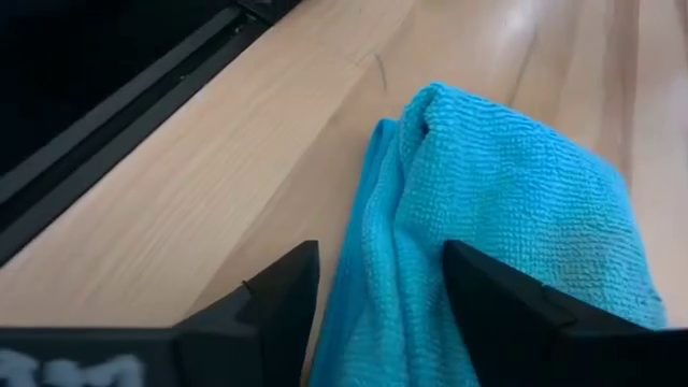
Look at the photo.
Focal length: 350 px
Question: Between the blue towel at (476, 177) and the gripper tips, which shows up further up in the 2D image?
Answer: the blue towel at (476, 177)

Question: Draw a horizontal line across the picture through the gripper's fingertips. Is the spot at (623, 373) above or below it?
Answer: below

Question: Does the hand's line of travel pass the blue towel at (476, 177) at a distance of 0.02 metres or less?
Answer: nope

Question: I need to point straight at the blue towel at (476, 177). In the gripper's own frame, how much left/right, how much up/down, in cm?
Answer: right 3.3 centimetres / up 2.1 centimetres

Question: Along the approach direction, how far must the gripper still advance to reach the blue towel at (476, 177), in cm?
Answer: 1.3 centimetres

